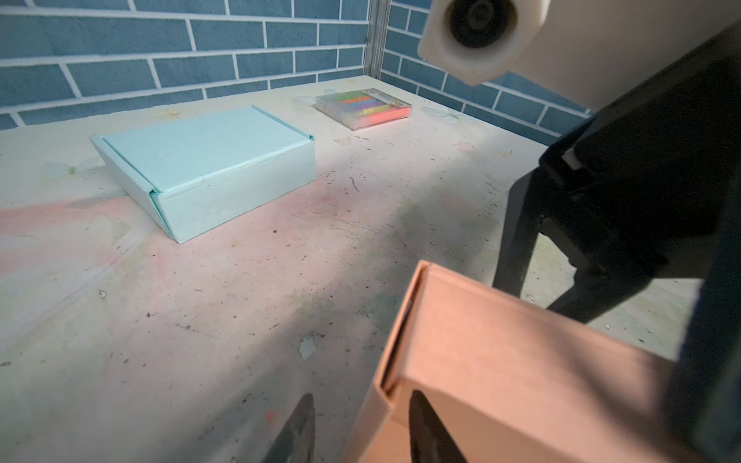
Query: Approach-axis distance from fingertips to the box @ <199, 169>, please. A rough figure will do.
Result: about 15cm
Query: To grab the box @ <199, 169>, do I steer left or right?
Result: left
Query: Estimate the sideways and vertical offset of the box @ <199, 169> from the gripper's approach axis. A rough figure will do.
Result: left 12cm, then up 5cm
